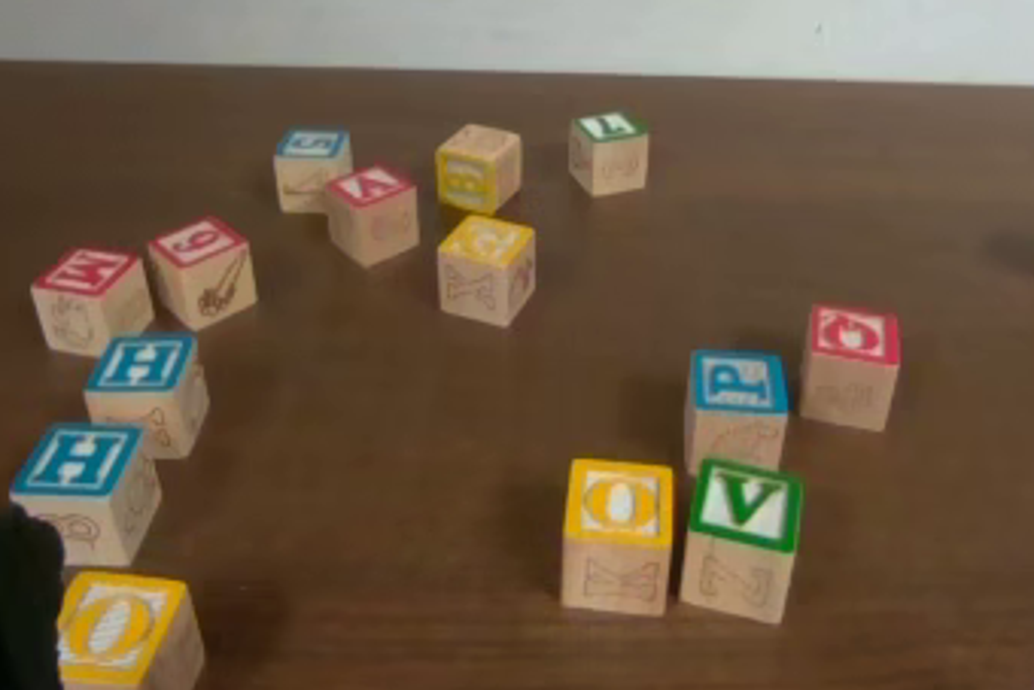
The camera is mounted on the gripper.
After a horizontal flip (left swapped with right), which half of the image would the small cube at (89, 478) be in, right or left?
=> right
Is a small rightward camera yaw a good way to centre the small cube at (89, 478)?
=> no
